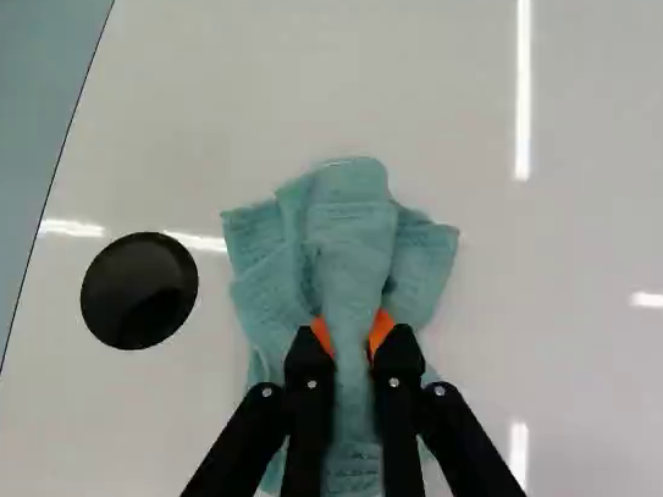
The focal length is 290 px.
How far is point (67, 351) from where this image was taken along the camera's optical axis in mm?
220

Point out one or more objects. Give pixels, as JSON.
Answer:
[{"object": "green towel", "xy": [352, 225]}]

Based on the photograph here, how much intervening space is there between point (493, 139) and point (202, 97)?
25.6cm

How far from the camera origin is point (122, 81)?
0.924ft

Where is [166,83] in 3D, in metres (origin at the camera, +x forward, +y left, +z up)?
(0.278, 0.147, 0.147)

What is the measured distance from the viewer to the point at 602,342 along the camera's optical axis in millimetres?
197

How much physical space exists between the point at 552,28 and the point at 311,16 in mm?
230

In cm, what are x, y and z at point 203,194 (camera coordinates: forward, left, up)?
(24.7, 10.4, 4.3)

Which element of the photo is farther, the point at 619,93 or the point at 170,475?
the point at 619,93

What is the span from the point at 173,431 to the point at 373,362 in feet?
0.55

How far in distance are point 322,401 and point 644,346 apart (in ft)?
0.82

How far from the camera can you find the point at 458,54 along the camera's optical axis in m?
0.27

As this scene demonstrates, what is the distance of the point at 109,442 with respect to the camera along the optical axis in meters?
0.20

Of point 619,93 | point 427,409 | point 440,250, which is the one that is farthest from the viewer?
point 619,93

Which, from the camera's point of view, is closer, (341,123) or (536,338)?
(536,338)

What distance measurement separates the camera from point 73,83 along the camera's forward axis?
3.719 feet

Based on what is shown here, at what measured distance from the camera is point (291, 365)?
0.12m

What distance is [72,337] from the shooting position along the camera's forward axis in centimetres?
22.3
